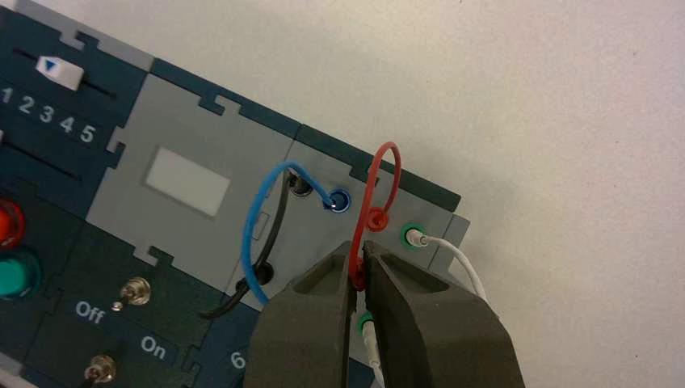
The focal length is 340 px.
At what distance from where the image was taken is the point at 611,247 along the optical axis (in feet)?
0.848

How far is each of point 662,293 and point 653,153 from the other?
10.4cm

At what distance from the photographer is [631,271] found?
257mm

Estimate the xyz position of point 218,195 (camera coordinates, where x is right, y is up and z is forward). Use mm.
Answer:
(-71, 0, 200)

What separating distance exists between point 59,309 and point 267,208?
0.476 ft

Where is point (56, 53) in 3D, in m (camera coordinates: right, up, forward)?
(-0.172, 0.086, 0.207)

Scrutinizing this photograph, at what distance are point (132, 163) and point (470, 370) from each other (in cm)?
21.1

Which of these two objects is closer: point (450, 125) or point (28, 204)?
point (28, 204)

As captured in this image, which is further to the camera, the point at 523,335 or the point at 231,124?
the point at 523,335

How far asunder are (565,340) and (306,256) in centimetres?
21.8

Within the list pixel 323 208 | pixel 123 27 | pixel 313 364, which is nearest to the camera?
pixel 313 364

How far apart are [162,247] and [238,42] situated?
0.593 ft

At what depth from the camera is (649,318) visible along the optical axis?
0.256 meters

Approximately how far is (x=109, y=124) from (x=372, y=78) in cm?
18.7

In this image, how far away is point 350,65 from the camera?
10.91 inches

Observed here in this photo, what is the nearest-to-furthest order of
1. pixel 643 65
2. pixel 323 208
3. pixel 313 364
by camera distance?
pixel 313 364 < pixel 323 208 < pixel 643 65

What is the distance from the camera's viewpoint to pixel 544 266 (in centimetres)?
26.3

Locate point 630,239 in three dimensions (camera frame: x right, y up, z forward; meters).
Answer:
(0.220, -0.034, 0.257)

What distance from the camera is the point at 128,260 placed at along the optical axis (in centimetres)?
20.4

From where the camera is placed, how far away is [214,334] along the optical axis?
0.654 ft

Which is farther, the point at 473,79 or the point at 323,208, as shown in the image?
the point at 473,79

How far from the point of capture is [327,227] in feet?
0.634

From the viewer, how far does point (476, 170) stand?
0.268m
